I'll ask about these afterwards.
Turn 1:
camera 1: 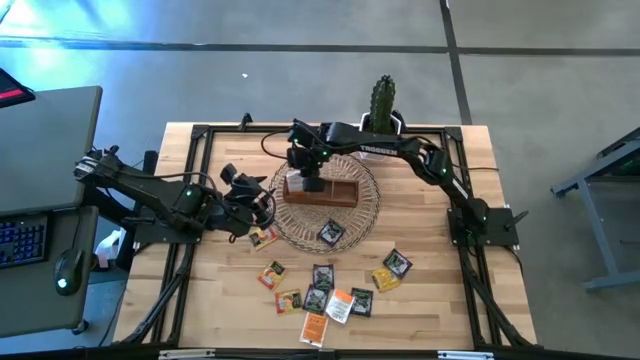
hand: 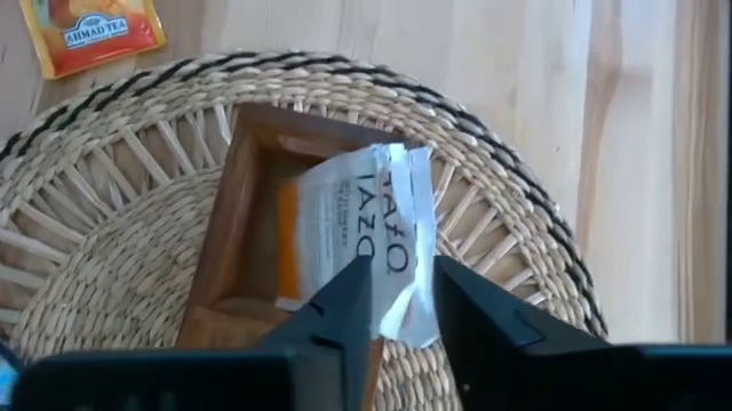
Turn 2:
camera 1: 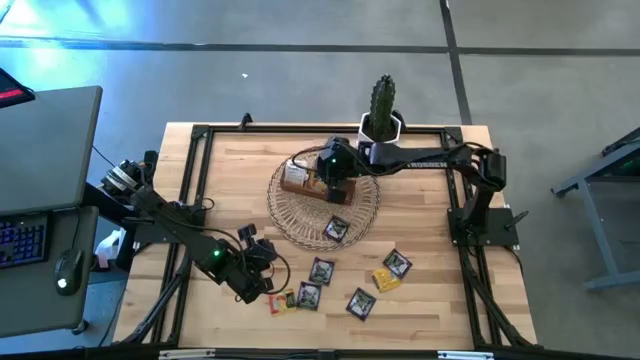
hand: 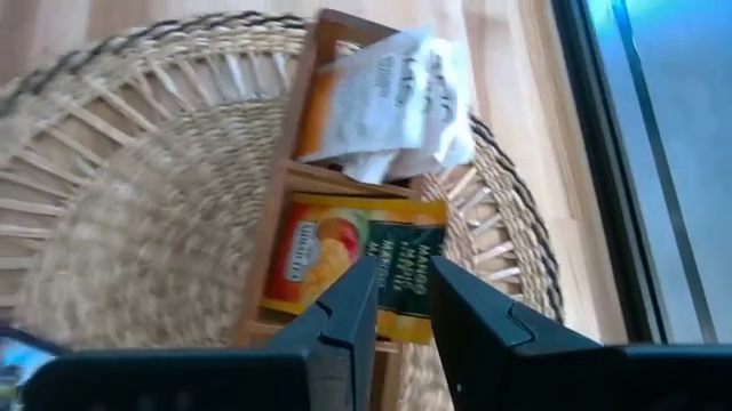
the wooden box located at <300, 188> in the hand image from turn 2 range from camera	19 centimetres
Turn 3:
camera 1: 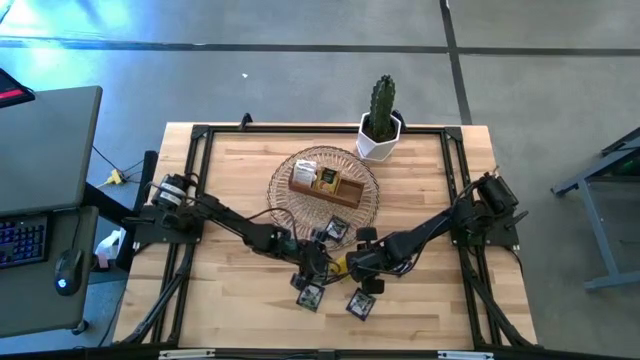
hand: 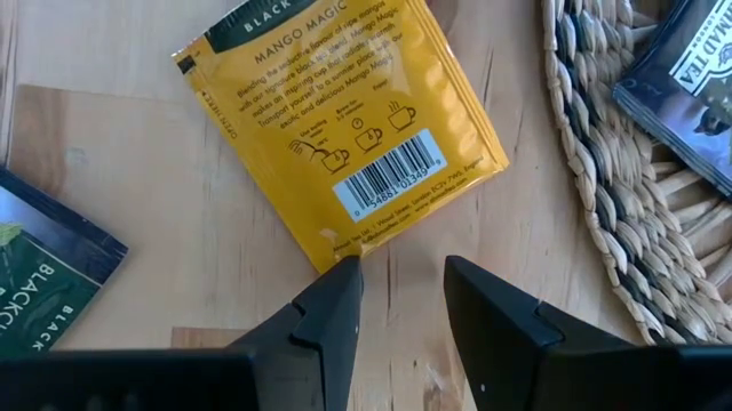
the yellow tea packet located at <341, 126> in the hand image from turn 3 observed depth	9 centimetres
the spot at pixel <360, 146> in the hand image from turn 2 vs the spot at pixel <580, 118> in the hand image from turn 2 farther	the spot at pixel <580, 118> in the hand image from turn 2
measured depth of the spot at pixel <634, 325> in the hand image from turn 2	27 centimetres
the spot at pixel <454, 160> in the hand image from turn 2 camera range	17 centimetres
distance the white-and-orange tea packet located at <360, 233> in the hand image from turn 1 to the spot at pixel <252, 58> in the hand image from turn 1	14 centimetres
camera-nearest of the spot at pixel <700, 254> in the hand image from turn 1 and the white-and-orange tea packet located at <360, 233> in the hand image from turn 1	the white-and-orange tea packet located at <360, 233> in the hand image from turn 1
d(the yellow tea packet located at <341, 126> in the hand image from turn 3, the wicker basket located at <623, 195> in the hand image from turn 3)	9 centimetres
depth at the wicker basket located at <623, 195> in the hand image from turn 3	11 centimetres
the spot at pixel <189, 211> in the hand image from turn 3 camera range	10 centimetres
